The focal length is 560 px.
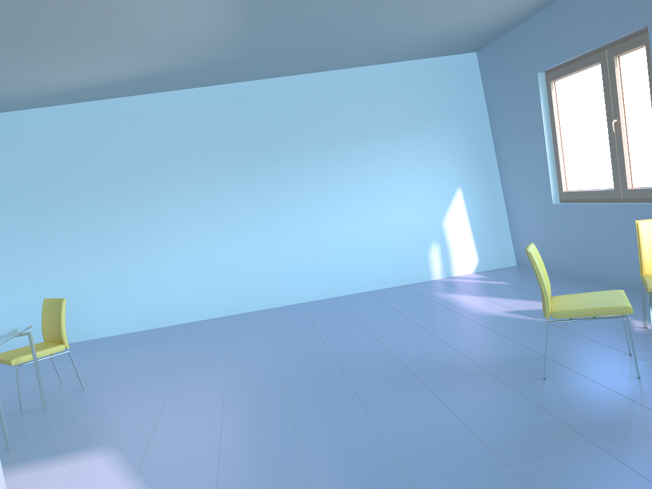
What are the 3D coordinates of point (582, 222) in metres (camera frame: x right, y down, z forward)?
(2.31, -0.20, 5.09)

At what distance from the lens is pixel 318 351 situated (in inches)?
168

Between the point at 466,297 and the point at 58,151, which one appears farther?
the point at 58,151

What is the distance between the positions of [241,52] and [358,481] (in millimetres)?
3873

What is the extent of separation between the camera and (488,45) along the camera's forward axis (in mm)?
6257

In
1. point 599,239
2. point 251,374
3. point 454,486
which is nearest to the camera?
point 454,486

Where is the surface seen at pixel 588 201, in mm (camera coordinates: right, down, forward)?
(2359, -387, 5083)

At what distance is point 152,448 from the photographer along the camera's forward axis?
2957 millimetres

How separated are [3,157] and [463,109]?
5.01m

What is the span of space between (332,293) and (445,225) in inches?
58.9

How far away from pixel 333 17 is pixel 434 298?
2711 mm

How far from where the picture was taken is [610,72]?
448 cm

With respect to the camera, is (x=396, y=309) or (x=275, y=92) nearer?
(x=396, y=309)

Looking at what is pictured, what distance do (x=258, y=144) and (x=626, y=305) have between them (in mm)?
4253

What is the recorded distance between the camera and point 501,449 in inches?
93.7

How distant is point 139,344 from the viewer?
5460mm

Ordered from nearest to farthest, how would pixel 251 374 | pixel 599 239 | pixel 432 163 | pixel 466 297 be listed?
1. pixel 251 374
2. pixel 599 239
3. pixel 466 297
4. pixel 432 163

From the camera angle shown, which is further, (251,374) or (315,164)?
(315,164)

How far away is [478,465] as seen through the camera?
90.0 inches

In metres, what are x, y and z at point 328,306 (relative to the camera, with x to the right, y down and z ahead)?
(0.03, 0.64, 5.85)

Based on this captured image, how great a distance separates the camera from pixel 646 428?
2362 millimetres

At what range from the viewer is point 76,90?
213 inches

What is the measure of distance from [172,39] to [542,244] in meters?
4.05
